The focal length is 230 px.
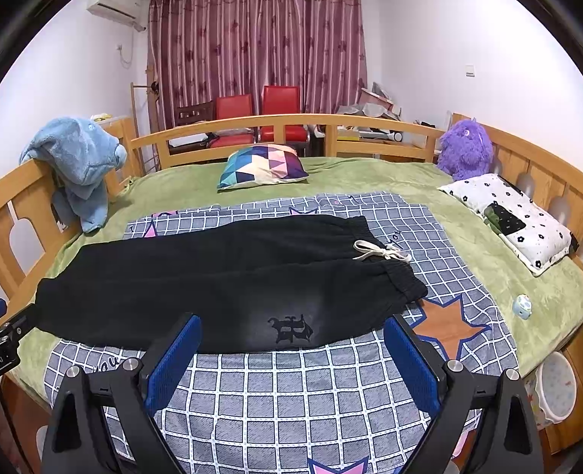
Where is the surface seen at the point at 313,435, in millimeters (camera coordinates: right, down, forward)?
(28, 255, 221)

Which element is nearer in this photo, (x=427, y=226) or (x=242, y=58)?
(x=427, y=226)

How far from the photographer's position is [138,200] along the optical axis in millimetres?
892

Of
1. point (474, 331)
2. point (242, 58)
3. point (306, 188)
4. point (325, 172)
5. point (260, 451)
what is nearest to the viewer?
point (260, 451)

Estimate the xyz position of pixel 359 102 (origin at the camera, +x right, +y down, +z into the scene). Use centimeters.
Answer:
(74.8, -151.8, 222.5)

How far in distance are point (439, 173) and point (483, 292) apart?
96.8 centimetres

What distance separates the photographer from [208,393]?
0.264 meters

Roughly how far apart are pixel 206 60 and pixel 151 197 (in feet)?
6.331

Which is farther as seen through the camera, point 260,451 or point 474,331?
point 474,331

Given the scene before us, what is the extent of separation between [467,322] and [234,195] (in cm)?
82.0

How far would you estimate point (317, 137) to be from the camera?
75.27 inches

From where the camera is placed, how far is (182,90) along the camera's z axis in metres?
1.954

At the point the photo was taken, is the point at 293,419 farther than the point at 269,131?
No

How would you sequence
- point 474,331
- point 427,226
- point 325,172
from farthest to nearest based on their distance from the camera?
point 325,172
point 427,226
point 474,331

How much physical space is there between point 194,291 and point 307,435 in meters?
0.316

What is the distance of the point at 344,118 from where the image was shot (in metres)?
1.089

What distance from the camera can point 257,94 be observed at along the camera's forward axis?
205.5 centimetres

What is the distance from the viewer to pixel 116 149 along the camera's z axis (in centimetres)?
68.0

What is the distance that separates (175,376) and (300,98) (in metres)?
2.598

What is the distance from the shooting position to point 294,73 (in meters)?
1.997

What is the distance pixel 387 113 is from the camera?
182.5 cm

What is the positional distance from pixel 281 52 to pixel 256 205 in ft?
6.960

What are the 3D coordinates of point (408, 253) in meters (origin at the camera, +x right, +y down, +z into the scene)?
(0.291, 0.038, 0.529)
